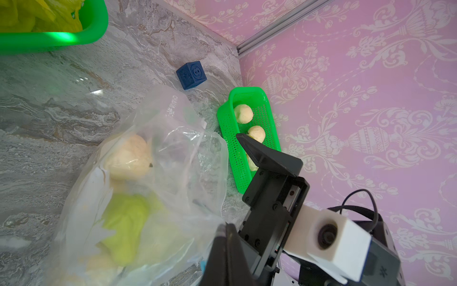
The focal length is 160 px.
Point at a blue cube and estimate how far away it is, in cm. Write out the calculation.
Location: (191, 74)
Edges: (179, 79), (203, 70)
Apparent size = √((203 − 179)² + (79 − 70)²) = 26 px
True size ≈ 7.3 cm
Depth = focal length × true size / apparent size = 160 × 7.3 / 26 = 44.9 cm
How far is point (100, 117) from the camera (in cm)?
31.1
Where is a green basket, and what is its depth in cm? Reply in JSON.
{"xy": [250, 99], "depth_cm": 66.0}
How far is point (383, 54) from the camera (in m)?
0.48
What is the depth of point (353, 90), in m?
0.53
